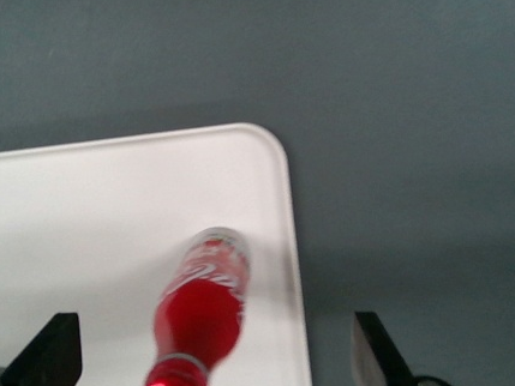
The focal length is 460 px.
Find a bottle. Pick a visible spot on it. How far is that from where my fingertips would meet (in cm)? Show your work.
Where the fingertips would meet: at (211, 321), depth ≈ 15.5 cm
Bottle: at (199, 312), depth ≈ 24.3 cm
Ahead = object depth − fingertip depth = 24.3 − 15.5 = 8.8 cm
Right of the fingertips ≈ -1.2 cm
Down from the fingertips ≈ 2.6 cm
Straight-line distance = √(ahead² + right² + down²) = √(8.8² + (-1.2)² + 2.6²) = 9.3 cm
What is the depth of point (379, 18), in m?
0.35
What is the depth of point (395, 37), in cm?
34.8
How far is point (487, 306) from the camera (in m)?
0.37
